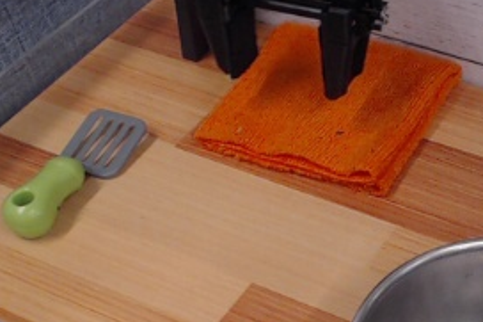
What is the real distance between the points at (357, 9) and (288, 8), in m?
0.036
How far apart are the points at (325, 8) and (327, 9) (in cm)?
0.2
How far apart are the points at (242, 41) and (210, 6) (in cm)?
3.1
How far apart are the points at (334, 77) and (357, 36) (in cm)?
2.3
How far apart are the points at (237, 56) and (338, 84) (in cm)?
5.9
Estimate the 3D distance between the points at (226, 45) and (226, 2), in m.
0.021
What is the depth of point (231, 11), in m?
0.514
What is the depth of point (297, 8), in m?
0.497
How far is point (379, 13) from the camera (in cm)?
48.3
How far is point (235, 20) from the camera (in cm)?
52.0
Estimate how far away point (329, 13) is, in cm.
48.0
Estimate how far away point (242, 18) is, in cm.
52.6
